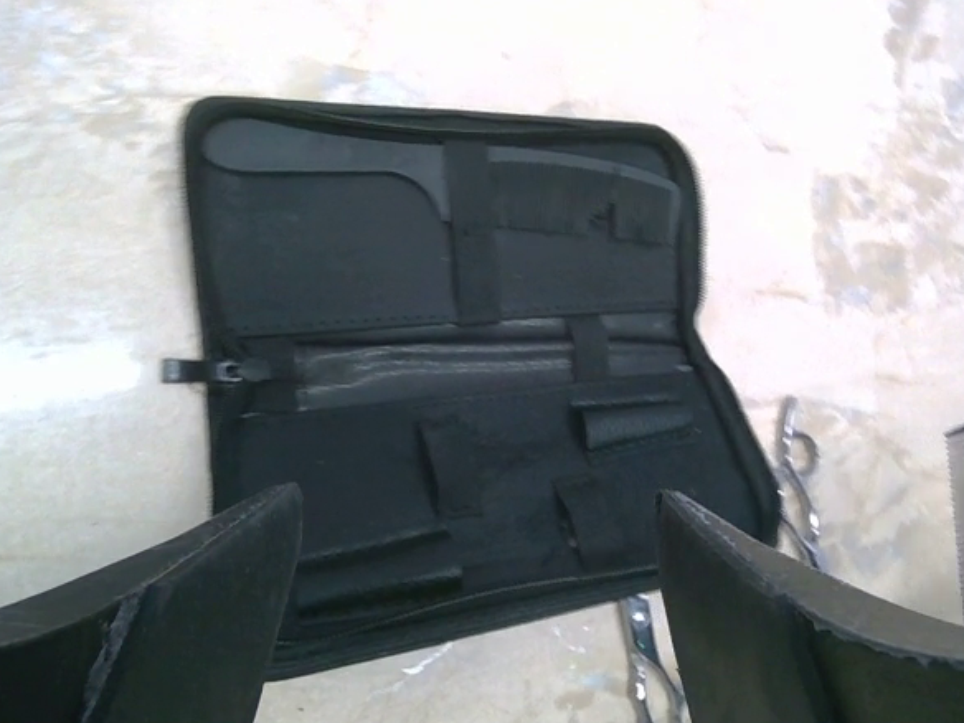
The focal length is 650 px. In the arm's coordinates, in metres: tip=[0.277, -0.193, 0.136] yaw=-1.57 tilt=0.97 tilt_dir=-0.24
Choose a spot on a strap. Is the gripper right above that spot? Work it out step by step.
Strap: at (464, 155)
Spot straight below the gripper: (399, 484)
Error right in the picture ≈ 0.026 m
Error up in the picture ≈ 0.134 m
Picture right, in the arm's axes = (cos(yaw), sin(yaw)) = (cos(-1.57), sin(-1.57)) = (0.001, -1.000)
Picture up, in the arm's axes = (-sin(yaw), cos(yaw)) = (1.000, 0.001)
Move = error right * picture right + error up * picture up = 0.026 * (0.001, -1.000) + 0.134 * (1.000, 0.001) = (0.134, -0.026) m
Goal = tip + move = (0.277, -0.193) + (0.134, -0.026) = (0.411, -0.219) m
Distance to move = sqrt(0.134^2 + (-0.026)^2) = 0.136 m
Lined up (within 0.02 m)? 0.136 >= 0.02, so no
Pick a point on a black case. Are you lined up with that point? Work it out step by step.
Black case: at (451, 299)
Spot straight below the gripper: (399, 484)
Error right in the picture ≈ 0.024 m
Error up in the picture ≈ 0.075 m
Picture right, in the arm's axes = (cos(yaw), sin(yaw)) = (cos(-1.57), sin(-1.57)) = (0.001, -1.000)
Picture up, in the arm's axes = (-sin(yaw), cos(yaw)) = (1.000, 0.001)
Move = error right * picture right + error up * picture up = 0.024 * (0.001, -1.000) + 0.075 * (1.000, 0.001) = (0.075, -0.024) m
Goal = tip + move = (0.277, -0.193) + (0.075, -0.024) = (0.352, -0.217) m
Distance to move = sqrt(0.075^2 + (-0.024)^2) = 0.079 m
Lined up (within 0.02 m)? 0.079 >= 0.02, so no
